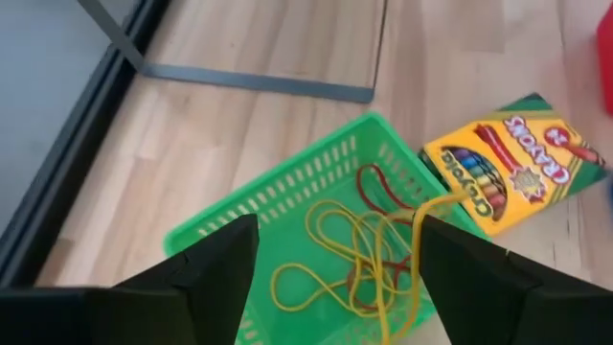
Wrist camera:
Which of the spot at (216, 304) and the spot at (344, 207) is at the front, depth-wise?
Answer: the spot at (216, 304)
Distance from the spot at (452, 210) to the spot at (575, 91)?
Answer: 18 centimeters
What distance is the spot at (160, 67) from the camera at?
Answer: 30 centimeters
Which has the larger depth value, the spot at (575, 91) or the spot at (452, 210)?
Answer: the spot at (575, 91)
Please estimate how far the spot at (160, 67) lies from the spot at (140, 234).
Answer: 16 centimeters
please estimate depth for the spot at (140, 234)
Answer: 24 centimeters
